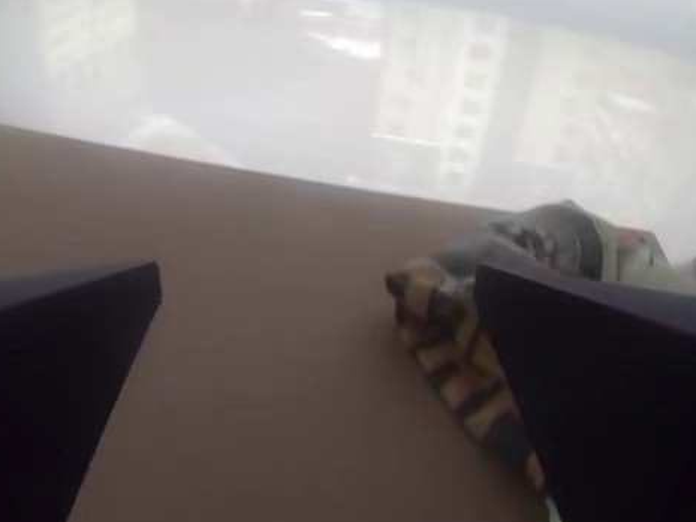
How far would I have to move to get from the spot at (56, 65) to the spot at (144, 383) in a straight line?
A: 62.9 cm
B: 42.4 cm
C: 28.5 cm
A: 62.9 cm
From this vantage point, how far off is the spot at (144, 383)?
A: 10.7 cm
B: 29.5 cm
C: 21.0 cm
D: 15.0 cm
B: 29.5 cm
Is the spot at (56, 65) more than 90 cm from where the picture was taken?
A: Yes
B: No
B: No
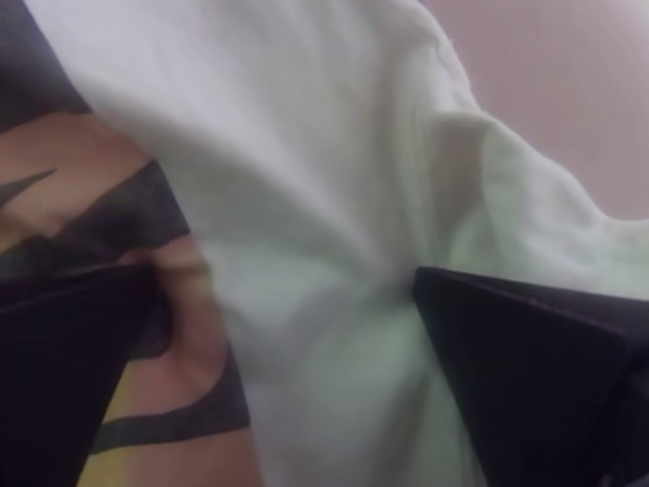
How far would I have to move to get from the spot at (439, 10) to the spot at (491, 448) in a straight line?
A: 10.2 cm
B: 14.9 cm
B: 14.9 cm
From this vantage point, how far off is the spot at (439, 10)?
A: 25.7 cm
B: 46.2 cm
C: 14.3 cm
C: 14.3 cm
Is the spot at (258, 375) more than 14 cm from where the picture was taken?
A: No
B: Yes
A: No
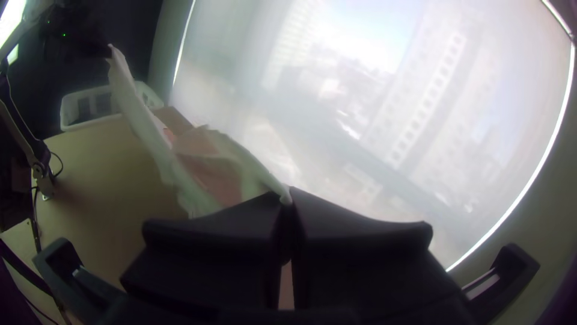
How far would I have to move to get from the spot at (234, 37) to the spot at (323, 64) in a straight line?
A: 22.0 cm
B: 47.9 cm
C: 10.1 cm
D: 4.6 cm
B: 47.9 cm
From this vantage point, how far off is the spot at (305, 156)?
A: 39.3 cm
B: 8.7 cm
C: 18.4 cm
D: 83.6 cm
D: 83.6 cm
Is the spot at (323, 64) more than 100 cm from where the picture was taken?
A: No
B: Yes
A: No
